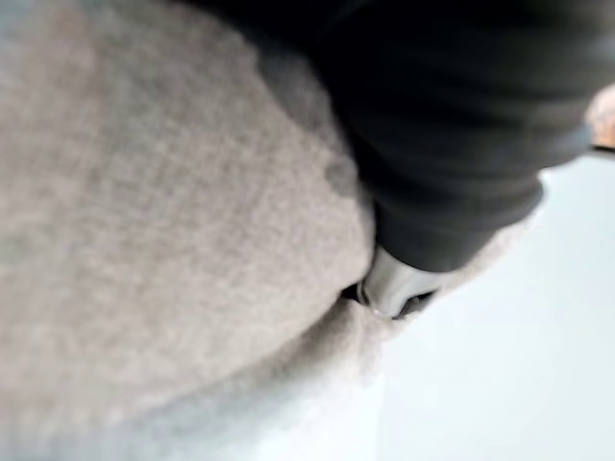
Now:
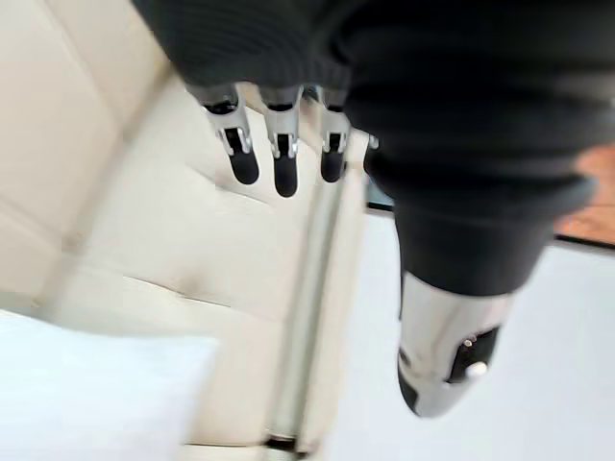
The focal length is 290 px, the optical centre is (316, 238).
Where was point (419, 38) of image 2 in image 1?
on the gripper
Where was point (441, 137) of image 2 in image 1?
on the gripper
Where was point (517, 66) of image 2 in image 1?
on the gripper
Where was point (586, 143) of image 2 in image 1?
on the gripper
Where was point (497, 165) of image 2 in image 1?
on the gripper
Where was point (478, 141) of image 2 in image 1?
on the gripper
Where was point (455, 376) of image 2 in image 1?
on the gripper
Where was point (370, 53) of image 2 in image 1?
on the gripper
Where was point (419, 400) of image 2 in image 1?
on the gripper
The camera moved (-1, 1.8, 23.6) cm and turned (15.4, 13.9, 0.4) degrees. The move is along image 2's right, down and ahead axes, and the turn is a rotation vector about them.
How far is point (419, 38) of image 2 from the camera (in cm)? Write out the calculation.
Same point in image 1: it moves with the camera, so can't triangulate
Depth by eye: about 4.6 cm
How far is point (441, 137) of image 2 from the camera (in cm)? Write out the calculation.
Same point in image 1: it moves with the camera, so can't triangulate
Depth by eye: about 5.3 cm
